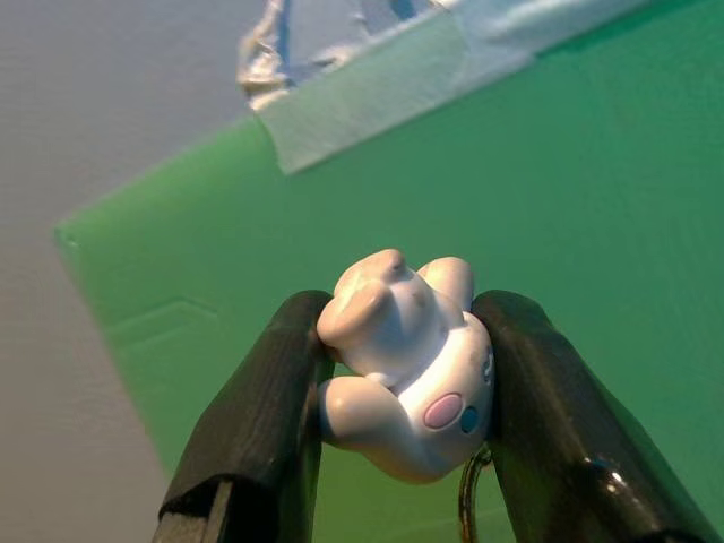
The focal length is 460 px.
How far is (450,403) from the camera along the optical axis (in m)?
0.07

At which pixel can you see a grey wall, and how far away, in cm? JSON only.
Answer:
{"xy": [91, 114], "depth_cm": 14.6}

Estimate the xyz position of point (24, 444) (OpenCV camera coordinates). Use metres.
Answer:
(-0.136, 0.068, 0.185)

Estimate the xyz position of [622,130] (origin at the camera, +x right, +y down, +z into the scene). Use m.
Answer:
(0.059, -0.033, 0.106)

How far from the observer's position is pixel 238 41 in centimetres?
12.9

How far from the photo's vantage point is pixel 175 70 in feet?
0.45

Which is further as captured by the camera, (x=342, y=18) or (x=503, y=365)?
(x=342, y=18)

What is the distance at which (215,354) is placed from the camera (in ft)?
0.48

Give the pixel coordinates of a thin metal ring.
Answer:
(466, 516)

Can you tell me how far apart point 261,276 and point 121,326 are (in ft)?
0.18

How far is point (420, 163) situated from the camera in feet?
0.39

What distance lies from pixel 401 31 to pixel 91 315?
13.4cm

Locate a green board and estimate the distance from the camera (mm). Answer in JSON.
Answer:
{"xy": [588, 192], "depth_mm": 110}

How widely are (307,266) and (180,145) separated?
0.05 meters

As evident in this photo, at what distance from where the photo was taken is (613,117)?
10.6cm

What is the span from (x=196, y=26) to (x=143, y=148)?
3.9 cm

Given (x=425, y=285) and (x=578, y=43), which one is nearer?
(x=425, y=285)

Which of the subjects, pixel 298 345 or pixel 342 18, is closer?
pixel 298 345

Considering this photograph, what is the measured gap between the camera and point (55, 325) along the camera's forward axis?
6.49 inches

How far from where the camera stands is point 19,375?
17.6cm
